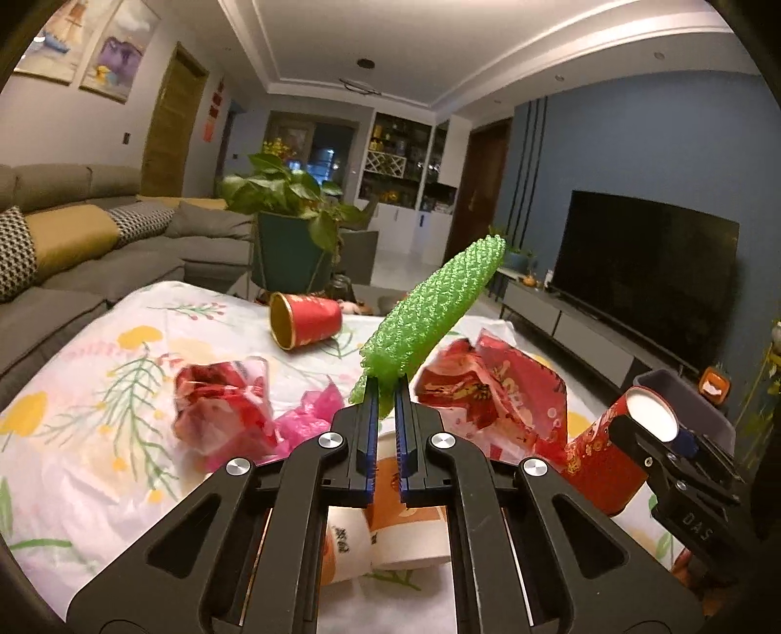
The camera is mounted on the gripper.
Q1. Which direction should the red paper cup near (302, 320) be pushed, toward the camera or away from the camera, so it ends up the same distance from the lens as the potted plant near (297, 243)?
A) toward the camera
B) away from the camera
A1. B) away from the camera

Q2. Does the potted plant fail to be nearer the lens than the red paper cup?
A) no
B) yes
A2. B) yes

